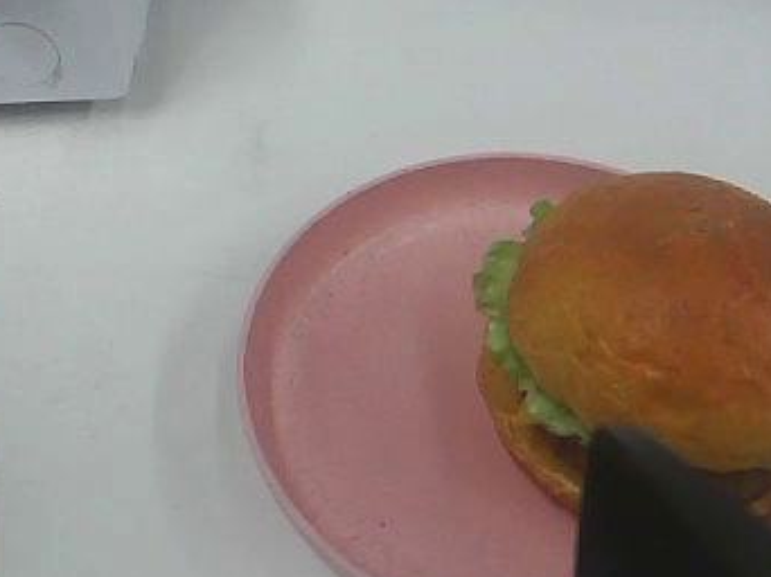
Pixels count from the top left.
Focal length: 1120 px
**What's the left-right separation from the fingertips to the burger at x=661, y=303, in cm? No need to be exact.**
11 centimetres right

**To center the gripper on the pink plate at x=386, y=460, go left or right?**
right

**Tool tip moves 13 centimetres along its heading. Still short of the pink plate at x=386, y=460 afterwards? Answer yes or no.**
yes

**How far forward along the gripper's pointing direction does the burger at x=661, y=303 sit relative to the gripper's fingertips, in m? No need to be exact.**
0.19 metres

